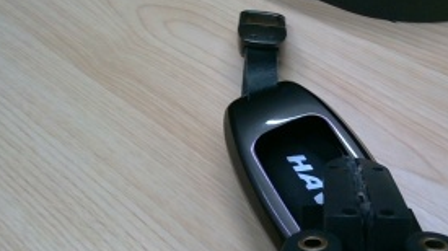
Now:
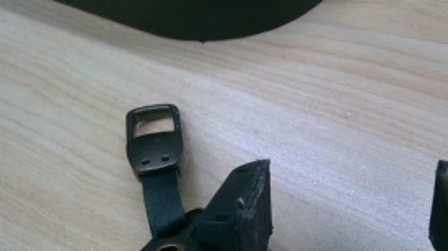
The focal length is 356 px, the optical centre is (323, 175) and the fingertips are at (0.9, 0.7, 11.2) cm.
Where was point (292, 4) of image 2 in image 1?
out of view
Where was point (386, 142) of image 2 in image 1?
out of view
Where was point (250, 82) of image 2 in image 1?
[447, 65]
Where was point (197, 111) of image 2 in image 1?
[393, 84]
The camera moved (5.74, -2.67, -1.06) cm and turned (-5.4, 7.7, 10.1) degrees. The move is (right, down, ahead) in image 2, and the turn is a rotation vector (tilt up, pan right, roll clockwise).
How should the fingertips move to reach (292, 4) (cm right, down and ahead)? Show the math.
In image 1: out of view, so can't triangulate
Depth by eye: about 17.5 cm
Right of the camera = (x - centre x) * depth / focal length = (292 - 323) * 17.5 / 356 = -1.5 cm
Down from the camera = (y - centre y) * depth / focal length = (4 - 175) * 17.5 / 356 = -8.4 cm
Offset = (right, down, depth) - fingertips = (-1.5, -8.4, 17.5) - (0.9, 0.7, 11.2) = (-2.4, -9.1, 6.3) cm
Is that point where the fingertips would close? no
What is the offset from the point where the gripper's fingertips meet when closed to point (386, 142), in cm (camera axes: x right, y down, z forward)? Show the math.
In image 1: out of view, so can't triangulate
Depth by eye: about 15.3 cm
Right of the camera = (x - centre x) * depth / focal length = (386 - 323) * 15.3 / 356 = 2.7 cm
Down from the camera = (y - centre y) * depth / focal length = (142 - 175) * 15.3 / 356 = -1.4 cm
Offset = (right, down, depth) - fingertips = (2.7, -1.4, 15.3) - (0.9, 0.7, 11.2) = (1.8, -2.1, 4.1) cm
Is that point where the fingertips would close? no
